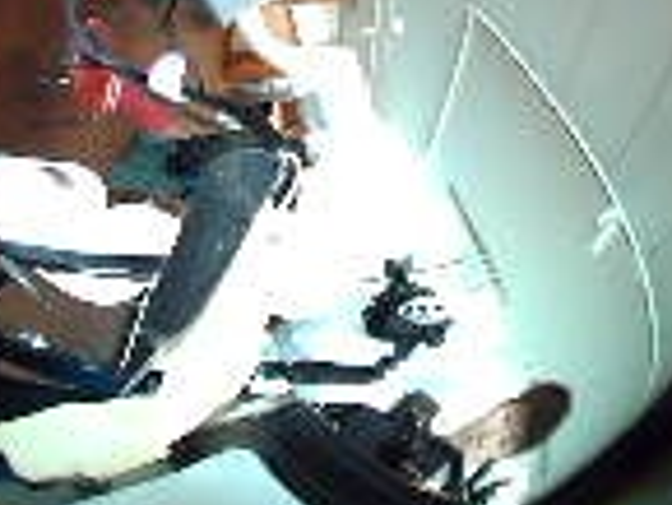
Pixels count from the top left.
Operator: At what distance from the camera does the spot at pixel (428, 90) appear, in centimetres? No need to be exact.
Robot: 349 cm
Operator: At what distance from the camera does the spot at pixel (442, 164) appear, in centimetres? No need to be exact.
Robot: 361 cm
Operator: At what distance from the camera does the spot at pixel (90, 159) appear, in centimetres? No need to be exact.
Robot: 202 cm
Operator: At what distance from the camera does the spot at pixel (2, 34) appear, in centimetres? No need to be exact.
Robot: 90 cm
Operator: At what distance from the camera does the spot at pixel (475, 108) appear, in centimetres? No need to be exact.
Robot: 293 cm
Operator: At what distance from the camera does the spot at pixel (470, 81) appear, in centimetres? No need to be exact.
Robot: 285 cm
